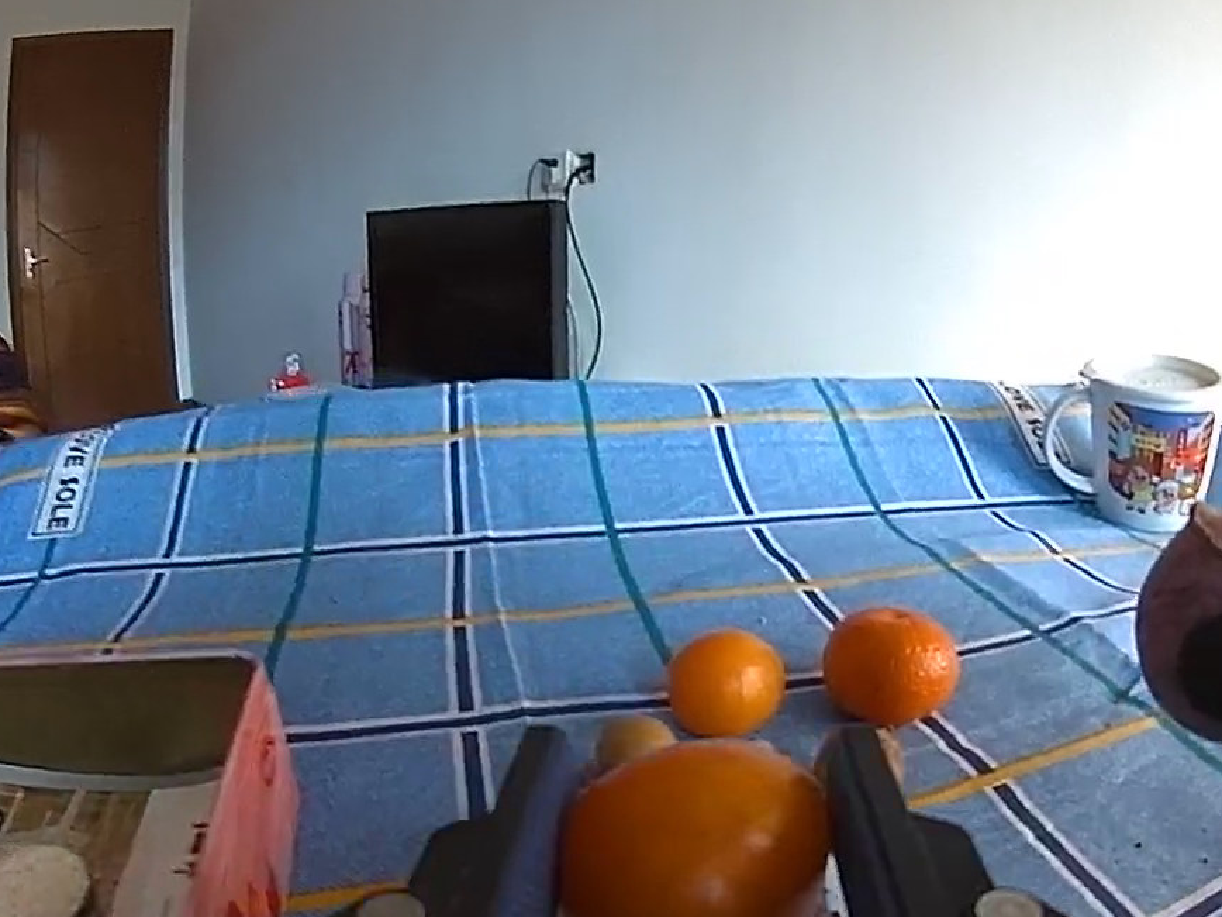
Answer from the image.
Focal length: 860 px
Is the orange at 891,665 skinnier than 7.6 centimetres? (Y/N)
Y.

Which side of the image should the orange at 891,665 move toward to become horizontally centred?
Left.

